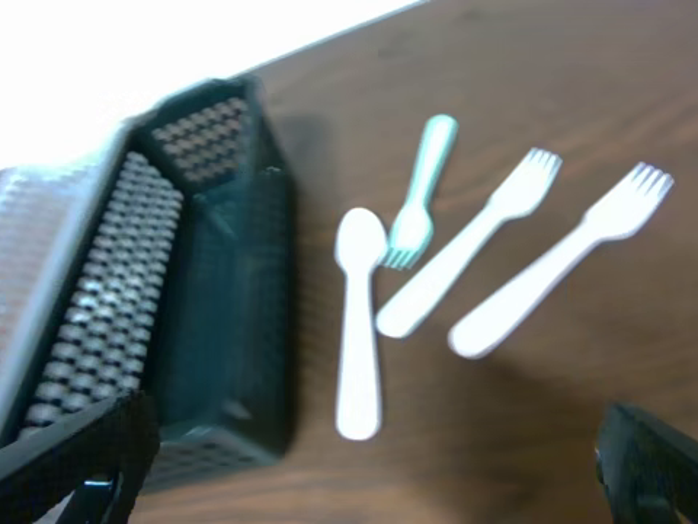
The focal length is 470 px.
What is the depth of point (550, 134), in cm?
34.5
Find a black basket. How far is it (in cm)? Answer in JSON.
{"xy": [169, 326], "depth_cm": 35.2}
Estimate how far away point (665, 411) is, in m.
0.21
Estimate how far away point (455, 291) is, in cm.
28.9
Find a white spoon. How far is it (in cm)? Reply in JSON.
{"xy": [359, 235], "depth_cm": 34.2}
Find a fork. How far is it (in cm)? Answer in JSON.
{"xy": [618, 213], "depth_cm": 28.3}
